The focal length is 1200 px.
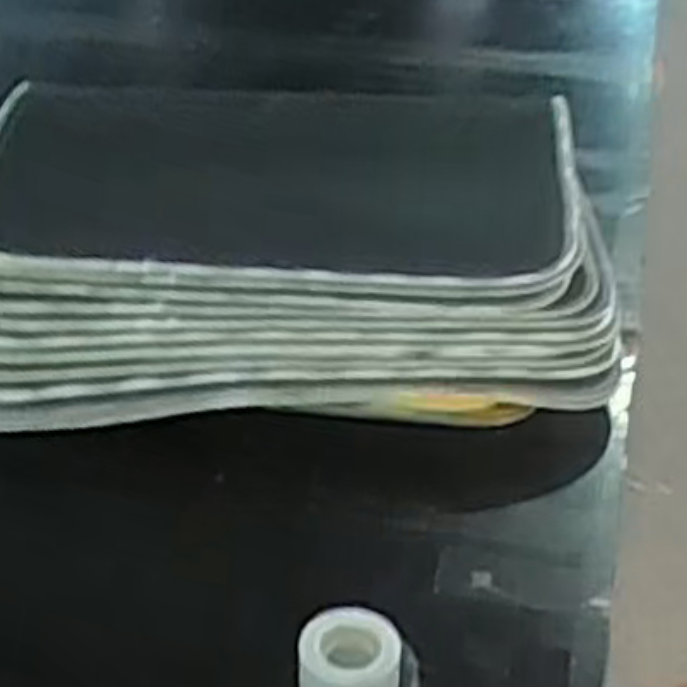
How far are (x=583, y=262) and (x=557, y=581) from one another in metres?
0.263

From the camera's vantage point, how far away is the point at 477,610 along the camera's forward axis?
726 millimetres

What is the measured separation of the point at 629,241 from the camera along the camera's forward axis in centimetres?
115.7

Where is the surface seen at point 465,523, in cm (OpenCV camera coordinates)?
(8.1, 12.0, 79.3)

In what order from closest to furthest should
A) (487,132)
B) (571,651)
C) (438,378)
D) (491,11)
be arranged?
1. (571,651)
2. (438,378)
3. (487,132)
4. (491,11)

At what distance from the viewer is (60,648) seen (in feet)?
2.428

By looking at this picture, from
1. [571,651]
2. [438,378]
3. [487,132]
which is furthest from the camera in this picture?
[487,132]

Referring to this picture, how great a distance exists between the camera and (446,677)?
0.680 m

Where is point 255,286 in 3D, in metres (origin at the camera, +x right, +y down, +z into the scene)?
(-0.066, -0.042, 0.898)

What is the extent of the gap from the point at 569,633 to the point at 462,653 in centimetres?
6.6

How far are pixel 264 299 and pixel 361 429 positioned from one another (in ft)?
0.395

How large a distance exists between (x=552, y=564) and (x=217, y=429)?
0.801 feet

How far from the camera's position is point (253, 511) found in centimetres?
78.2

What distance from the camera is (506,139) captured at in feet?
3.436

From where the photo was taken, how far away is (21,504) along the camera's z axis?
779 millimetres

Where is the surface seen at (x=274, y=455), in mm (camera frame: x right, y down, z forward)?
(-48, 78, 825)

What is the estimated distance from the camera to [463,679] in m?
0.682

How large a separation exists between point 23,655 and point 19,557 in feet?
0.203

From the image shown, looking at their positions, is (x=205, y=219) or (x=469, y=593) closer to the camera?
(x=469, y=593)

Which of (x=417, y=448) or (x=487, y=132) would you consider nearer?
(x=417, y=448)

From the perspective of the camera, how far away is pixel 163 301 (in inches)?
34.98

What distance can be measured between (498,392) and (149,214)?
42.3cm
